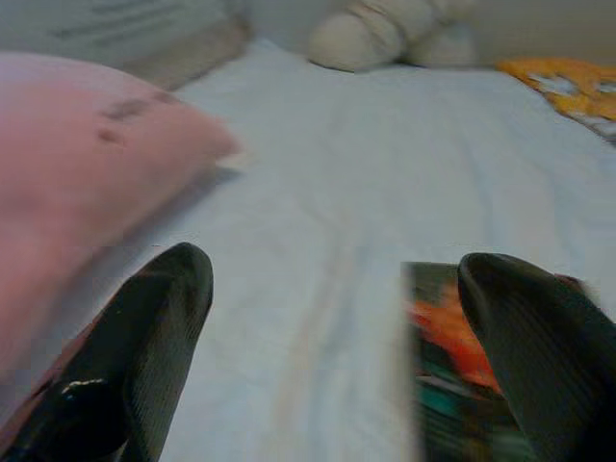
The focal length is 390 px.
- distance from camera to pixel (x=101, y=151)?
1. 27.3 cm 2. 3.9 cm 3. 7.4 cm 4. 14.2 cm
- 1. 27.3 cm
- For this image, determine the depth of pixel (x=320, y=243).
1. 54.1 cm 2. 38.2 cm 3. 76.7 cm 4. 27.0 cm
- 2. 38.2 cm
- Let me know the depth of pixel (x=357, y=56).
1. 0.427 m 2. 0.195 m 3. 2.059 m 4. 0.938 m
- 4. 0.938 m
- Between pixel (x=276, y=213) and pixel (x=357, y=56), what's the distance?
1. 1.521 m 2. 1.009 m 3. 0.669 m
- 3. 0.669 m
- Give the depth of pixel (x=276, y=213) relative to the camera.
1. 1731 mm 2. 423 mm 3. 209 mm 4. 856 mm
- 2. 423 mm
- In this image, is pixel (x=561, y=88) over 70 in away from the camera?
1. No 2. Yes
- 1. No
